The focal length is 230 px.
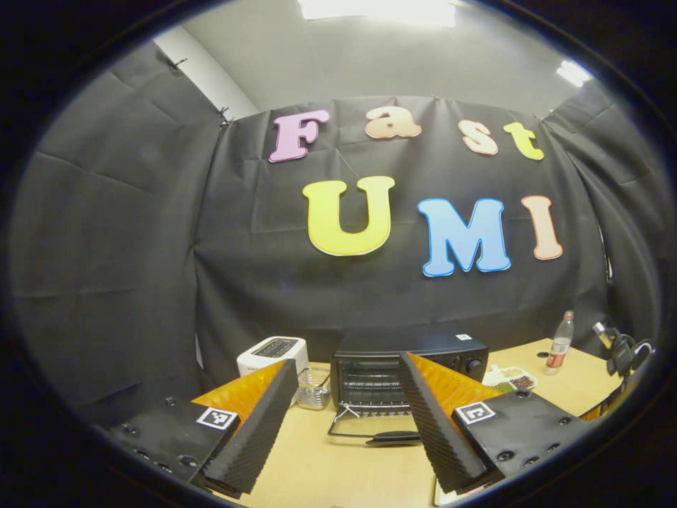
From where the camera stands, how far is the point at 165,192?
727 mm

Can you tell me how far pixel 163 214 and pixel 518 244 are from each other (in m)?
1.44

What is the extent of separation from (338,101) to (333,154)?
1.606 ft

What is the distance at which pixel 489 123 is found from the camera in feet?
2.63

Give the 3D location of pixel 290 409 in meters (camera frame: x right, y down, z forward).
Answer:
(-0.130, 0.473, 0.461)

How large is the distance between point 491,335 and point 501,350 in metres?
0.10

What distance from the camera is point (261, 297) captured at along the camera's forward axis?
2.769ft

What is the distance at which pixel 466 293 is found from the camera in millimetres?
706

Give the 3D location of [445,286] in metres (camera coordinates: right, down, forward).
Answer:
(0.378, 0.131, 0.729)

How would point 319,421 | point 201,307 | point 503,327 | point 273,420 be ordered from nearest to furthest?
point 273,420 < point 319,421 < point 503,327 < point 201,307

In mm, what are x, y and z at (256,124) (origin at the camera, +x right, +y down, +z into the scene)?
(-480, -861, 1053)

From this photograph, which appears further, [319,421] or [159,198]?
[159,198]

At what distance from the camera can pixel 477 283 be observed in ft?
2.31

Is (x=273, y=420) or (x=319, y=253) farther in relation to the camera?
(x=319, y=253)

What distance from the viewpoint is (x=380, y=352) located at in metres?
0.44

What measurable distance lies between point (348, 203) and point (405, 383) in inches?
31.66

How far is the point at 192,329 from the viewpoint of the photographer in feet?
2.47

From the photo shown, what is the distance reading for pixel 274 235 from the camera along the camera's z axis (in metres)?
0.87

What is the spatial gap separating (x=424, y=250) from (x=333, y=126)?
0.81 metres

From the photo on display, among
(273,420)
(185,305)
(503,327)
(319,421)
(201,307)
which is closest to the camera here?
(273,420)

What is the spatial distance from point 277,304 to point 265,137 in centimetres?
96.5

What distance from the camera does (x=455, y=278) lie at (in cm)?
72.5

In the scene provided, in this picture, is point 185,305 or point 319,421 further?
point 185,305
